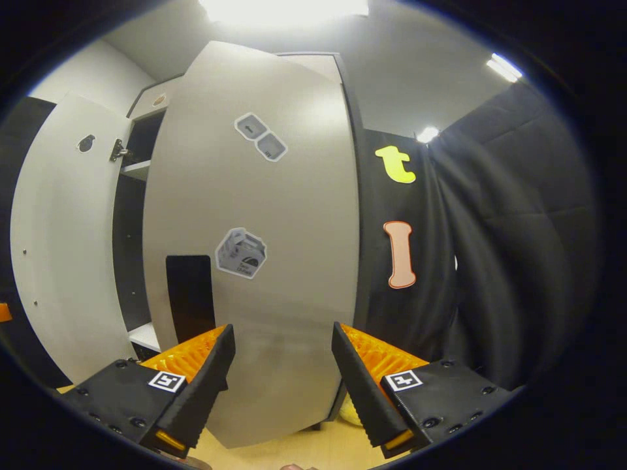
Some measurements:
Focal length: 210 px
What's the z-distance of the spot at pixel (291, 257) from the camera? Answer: About 10.0in from the camera.
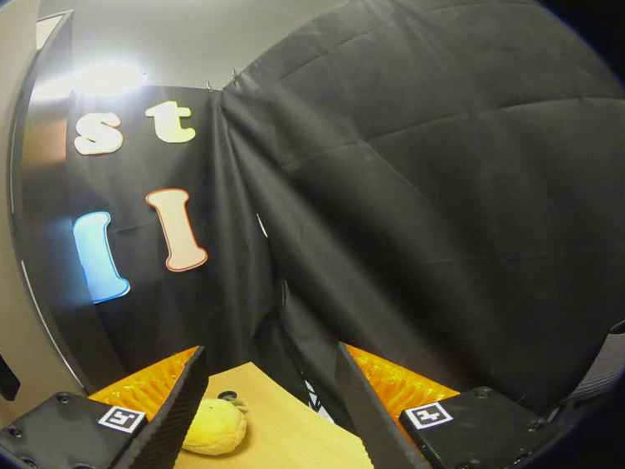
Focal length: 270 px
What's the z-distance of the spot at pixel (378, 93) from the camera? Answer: About 23.3in from the camera.
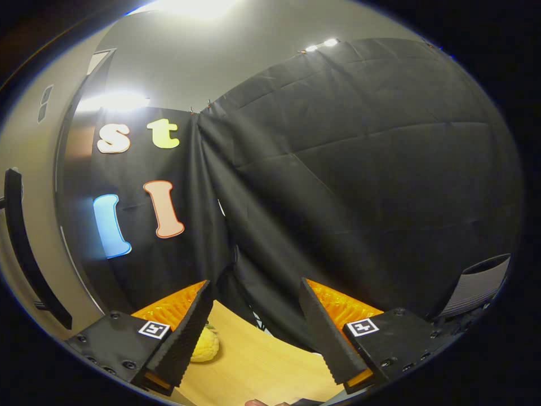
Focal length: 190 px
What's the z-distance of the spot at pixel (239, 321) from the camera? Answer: About 22.7in from the camera.
